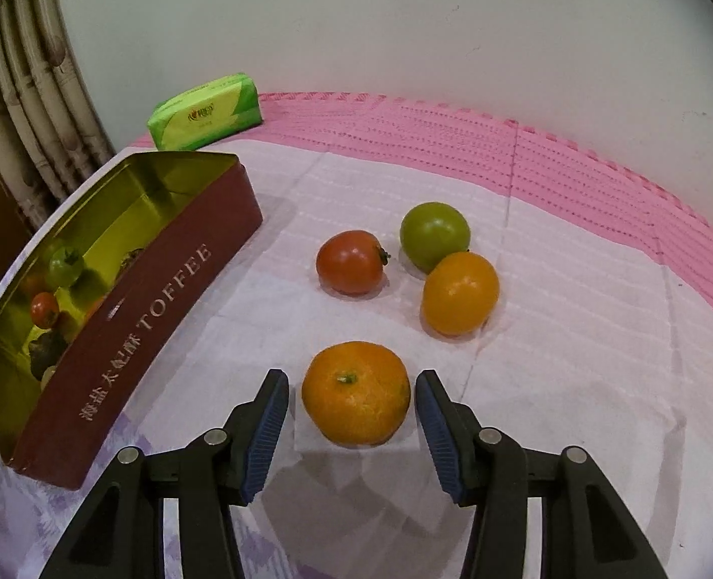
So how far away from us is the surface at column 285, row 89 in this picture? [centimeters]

~38.1 cm.

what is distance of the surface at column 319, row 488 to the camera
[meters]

~0.105 m.

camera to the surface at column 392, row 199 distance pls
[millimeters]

~205 mm.

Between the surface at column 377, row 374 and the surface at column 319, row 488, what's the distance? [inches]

~2.2 in.

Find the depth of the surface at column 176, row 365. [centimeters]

~14.2 cm.

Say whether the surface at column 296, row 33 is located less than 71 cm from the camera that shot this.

Yes.

